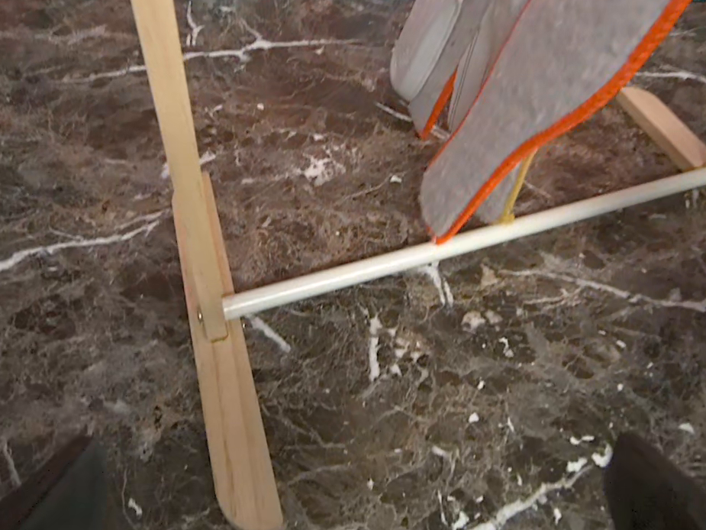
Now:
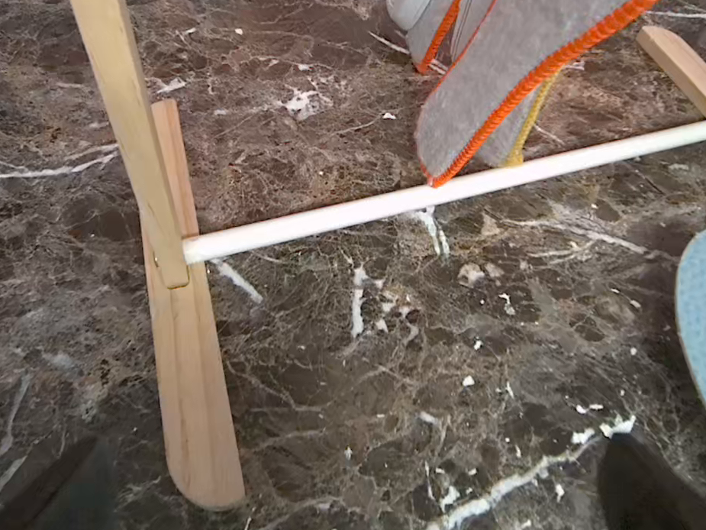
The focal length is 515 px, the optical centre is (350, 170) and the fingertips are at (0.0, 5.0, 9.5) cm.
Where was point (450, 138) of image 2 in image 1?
[450, 203]
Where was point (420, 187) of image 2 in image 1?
[426, 244]
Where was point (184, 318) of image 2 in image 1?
[224, 367]
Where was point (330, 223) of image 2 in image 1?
[348, 279]
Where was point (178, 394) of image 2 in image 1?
[223, 434]
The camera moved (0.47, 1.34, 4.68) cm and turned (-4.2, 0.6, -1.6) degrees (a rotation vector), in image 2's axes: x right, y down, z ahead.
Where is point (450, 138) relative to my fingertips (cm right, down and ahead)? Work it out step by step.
In image 1: (450, 203)
Lens distortion: small, but non-square pixels can throw off triangulation
Depth ≈ 28.7 cm
Right of the camera ≈ 5.6 cm
Down from the camera ≈ -1.6 cm
Offset = (right, down, depth) - fingertips = (5.6, -1.6, 28.7) - (0.0, 5.0, 9.5) = (5.6, -6.6, 19.2) cm
Between the fingers? no
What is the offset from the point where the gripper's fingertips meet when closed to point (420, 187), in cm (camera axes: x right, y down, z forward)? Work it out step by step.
In image 1: (426, 244)
Lens distortion: small, but non-square pixels can throw off triangulation
Depth ≈ 30.8 cm
Right of the camera = (x - centre x) * depth / focal length = (420 - 350) * 30.8 / 515 = 4.2 cm
Down from the camera = (y - centre y) * depth / focal length = (187 - 170) * 30.8 / 515 = 1.0 cm
Offset = (right, down, depth) - fingertips = (4.2, 1.0, 30.8) - (0.0, 5.0, 9.5) = (4.2, -4.0, 21.3) cm
Between the fingers? no
